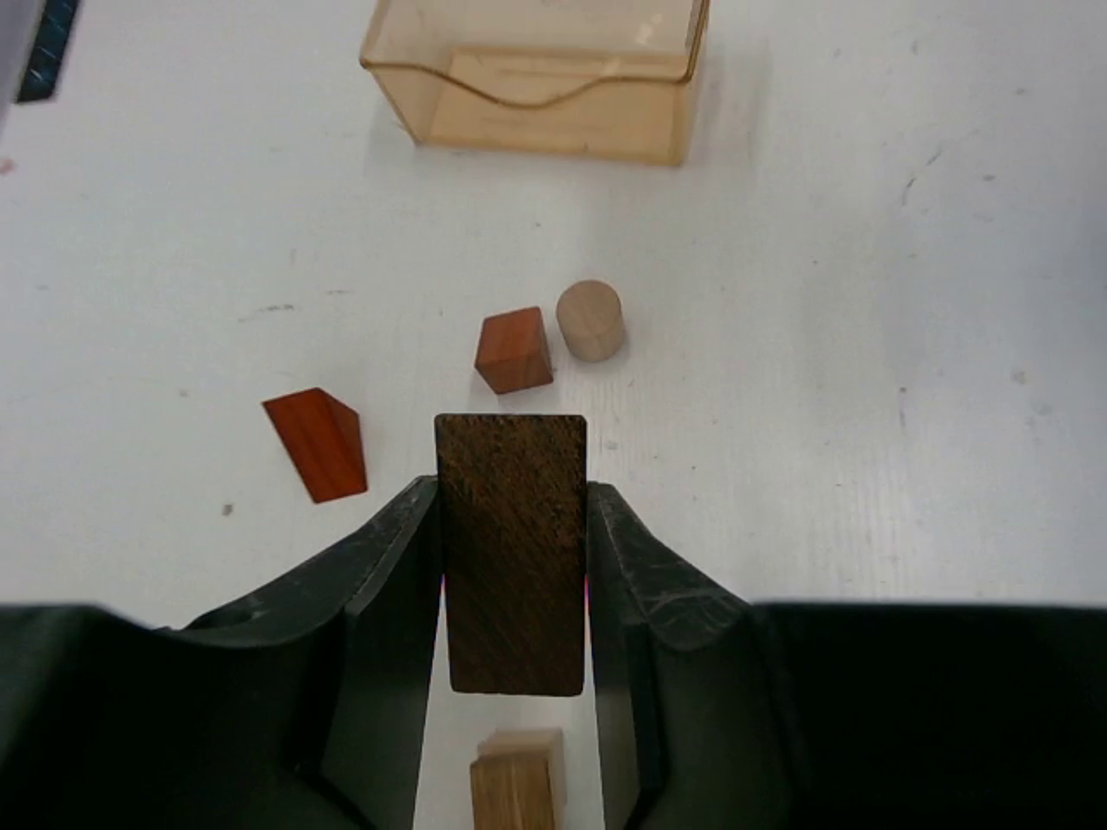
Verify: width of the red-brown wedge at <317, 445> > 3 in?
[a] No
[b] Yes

a

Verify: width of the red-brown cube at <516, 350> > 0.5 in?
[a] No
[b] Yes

b

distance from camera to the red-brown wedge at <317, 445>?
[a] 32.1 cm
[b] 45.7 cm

a

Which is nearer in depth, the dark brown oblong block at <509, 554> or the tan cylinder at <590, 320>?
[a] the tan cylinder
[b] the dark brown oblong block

b

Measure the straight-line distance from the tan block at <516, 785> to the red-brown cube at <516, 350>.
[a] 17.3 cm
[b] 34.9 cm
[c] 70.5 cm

a

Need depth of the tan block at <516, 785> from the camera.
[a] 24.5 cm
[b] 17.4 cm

a

